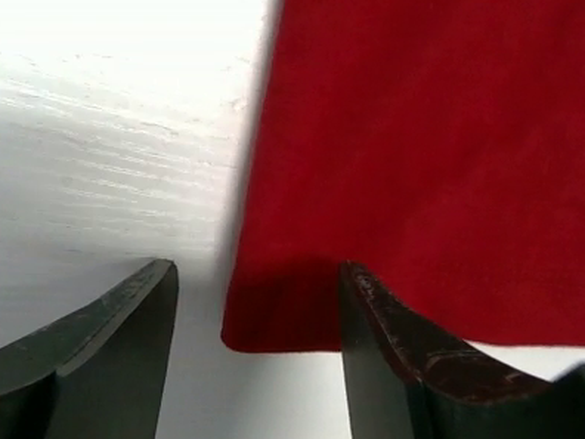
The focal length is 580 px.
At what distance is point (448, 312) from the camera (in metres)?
0.197

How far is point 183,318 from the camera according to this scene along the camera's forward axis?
15.8 centimetres

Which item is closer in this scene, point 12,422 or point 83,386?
point 12,422

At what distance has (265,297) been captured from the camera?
0.542 feet

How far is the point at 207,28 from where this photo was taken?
13.8 centimetres

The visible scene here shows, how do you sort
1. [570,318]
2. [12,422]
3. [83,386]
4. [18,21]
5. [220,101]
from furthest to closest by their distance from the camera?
[570,318]
[220,101]
[18,21]
[83,386]
[12,422]

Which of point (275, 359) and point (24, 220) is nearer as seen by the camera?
point (24, 220)

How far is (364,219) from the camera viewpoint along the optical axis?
0.172m

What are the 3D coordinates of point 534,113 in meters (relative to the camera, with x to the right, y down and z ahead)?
(0.078, -0.034, 0.188)

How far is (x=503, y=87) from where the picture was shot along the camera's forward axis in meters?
0.180

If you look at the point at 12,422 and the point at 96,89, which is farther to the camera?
the point at 96,89

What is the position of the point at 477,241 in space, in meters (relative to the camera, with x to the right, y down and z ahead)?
(0.061, 0.007, 0.194)

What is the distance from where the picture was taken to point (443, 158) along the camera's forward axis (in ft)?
0.585

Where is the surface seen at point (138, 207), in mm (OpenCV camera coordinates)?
(-39, -3, 144)

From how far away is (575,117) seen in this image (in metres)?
0.195

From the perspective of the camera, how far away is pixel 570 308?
0.220m

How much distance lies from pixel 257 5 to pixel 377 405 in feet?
0.323

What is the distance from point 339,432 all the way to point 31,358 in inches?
5.22

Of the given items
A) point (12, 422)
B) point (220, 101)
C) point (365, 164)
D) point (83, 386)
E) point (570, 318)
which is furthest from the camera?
point (570, 318)

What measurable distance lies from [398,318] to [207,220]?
0.220 ft

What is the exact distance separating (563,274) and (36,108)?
184 mm

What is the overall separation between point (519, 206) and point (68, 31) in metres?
0.150

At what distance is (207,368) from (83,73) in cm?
8.7
